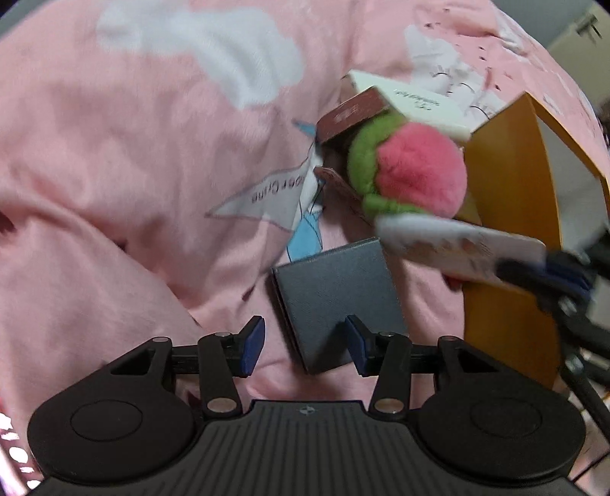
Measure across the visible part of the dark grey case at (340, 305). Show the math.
Physical size ~ 7.4 cm
Edge pixels: (287, 323), (395, 287)
Apparent size = sqrt((395 - 287)**2 + (323 - 287)**2) = 114 px
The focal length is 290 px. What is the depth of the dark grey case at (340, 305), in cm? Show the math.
Depth = focal length * physical size / apparent size = 290 * 7.4 / 114 = 18.8 cm
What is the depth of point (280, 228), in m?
0.179
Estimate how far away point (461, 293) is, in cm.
23.8
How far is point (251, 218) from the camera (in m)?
0.154
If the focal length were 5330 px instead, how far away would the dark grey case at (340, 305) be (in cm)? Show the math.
Depth = focal length * physical size / apparent size = 5330 * 7.4 / 114 = 346.0 cm
